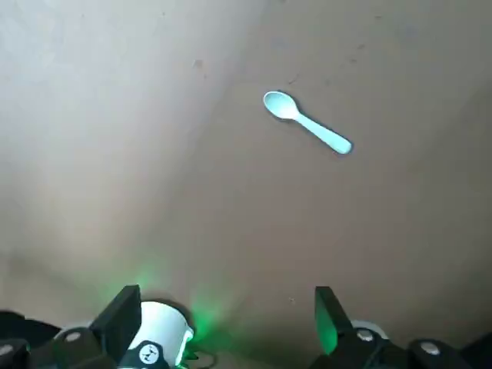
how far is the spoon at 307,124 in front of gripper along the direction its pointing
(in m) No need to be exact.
0.31 m.

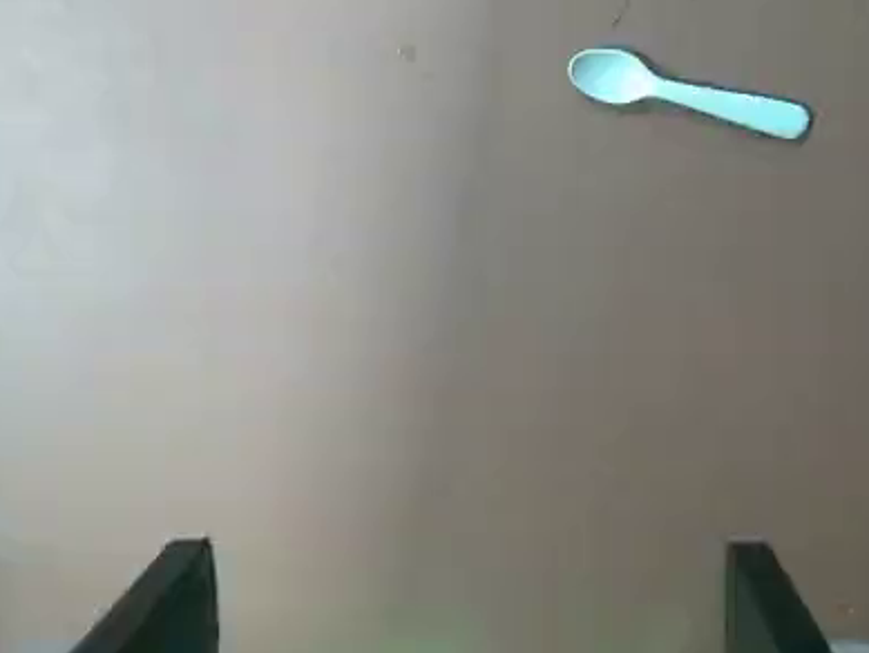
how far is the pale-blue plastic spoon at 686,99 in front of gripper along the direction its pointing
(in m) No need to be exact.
0.42 m.

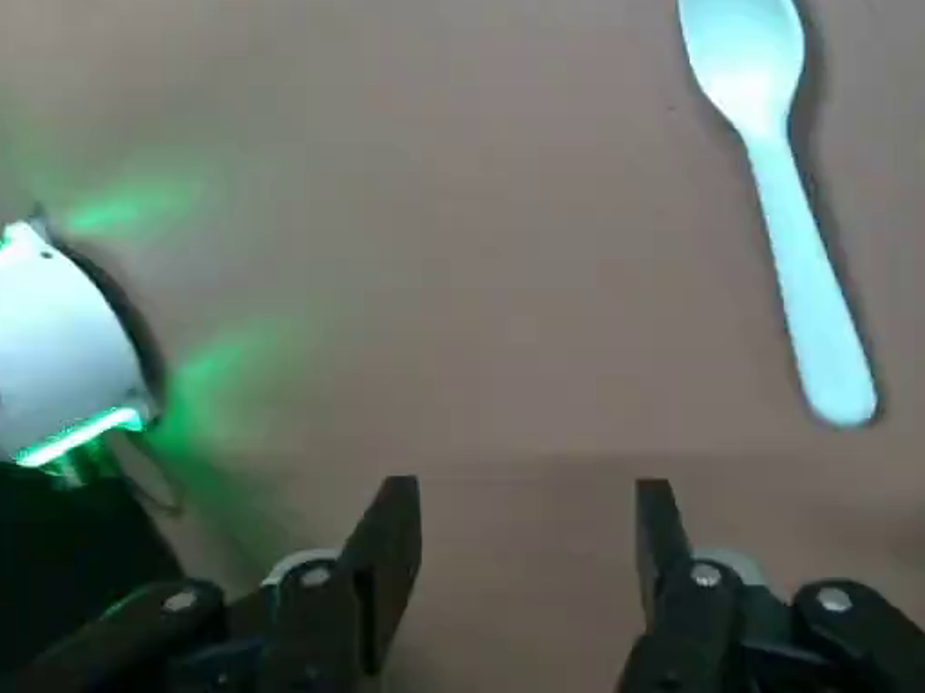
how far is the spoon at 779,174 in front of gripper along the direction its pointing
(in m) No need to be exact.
0.07 m.

